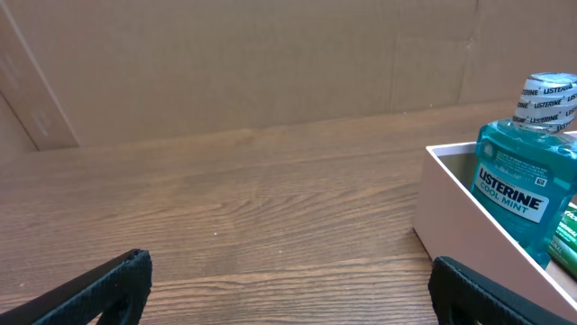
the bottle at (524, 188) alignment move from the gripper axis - right by 7.1 in, down by 1.7 in
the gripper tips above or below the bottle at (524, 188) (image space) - below
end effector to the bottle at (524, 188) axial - 4.7 in
